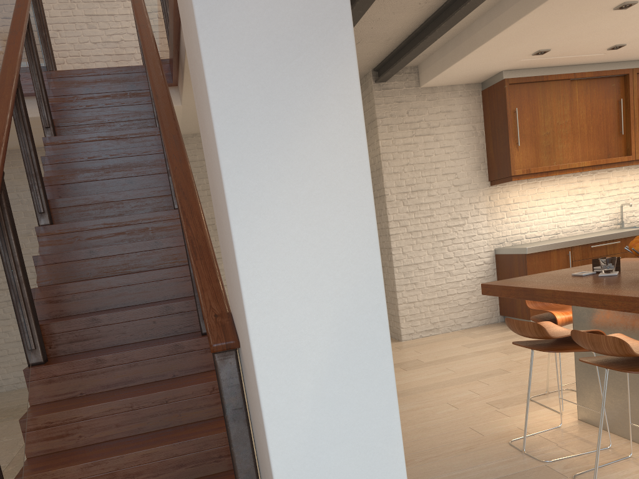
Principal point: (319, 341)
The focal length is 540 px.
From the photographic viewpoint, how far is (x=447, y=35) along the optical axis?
515 centimetres

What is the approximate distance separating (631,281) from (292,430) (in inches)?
80.1

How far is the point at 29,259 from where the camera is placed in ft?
9.98

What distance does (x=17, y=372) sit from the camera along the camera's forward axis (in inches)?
97.3

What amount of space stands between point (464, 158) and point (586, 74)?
1.57 meters

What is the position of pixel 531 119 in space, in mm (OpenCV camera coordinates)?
(2339, -2446, 6007)

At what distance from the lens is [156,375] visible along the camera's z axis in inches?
114

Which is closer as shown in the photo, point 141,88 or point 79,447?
point 79,447

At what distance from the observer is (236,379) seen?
6.72 ft

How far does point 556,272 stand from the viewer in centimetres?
352

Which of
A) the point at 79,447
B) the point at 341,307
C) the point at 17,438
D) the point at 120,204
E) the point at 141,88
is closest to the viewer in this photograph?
the point at 341,307

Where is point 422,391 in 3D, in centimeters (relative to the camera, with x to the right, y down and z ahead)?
(84, 42, 446)

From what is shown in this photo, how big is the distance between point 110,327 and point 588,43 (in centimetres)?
521

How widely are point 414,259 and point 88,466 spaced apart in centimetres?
474

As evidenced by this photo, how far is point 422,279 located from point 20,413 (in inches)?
191

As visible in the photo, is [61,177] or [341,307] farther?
[61,177]

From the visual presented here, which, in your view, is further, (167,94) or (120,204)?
(120,204)

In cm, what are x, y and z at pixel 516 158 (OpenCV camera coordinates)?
(218, -202, 603)

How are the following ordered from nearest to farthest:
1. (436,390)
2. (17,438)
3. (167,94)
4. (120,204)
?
(17,438) < (167,94) < (120,204) < (436,390)

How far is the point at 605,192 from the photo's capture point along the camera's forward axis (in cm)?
689

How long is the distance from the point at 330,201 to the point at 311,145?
0.55 ft

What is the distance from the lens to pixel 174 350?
9.51 ft

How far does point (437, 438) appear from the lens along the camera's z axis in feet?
11.4
